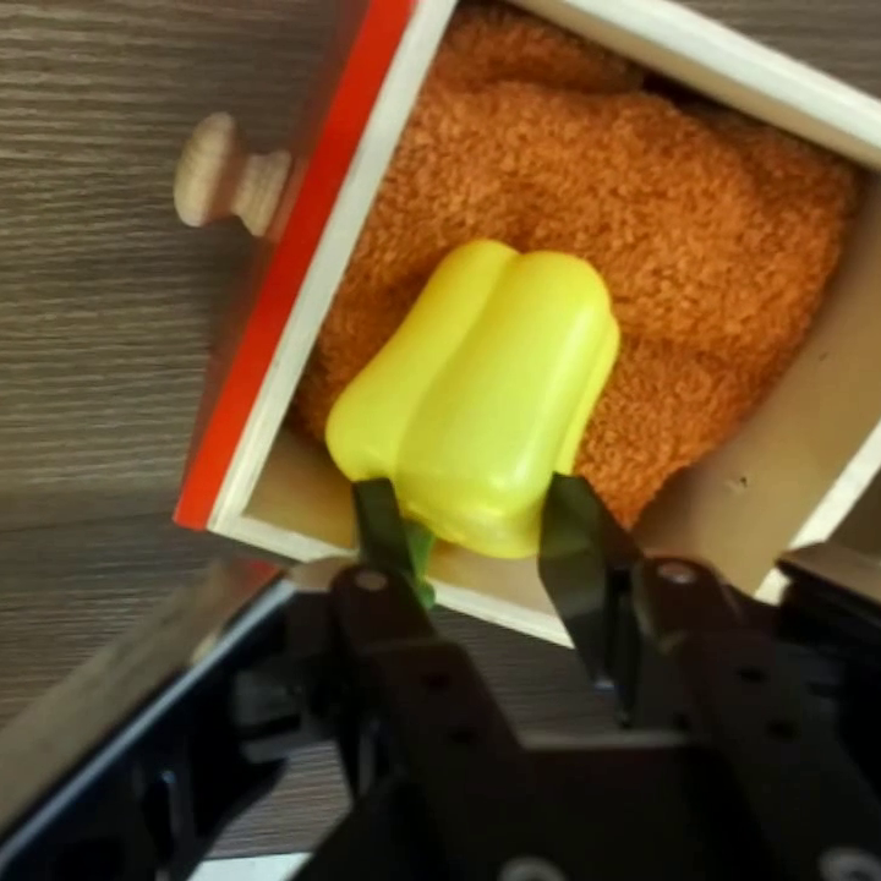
Quick one: is the yellow pepper under 0.03 m wide?
Answer:
no
Determine the distance from the orange towel at [556, 160] to the yellow pepper at [463, 411]. Use metres. Roughly is fine.
Answer:
0.05 m
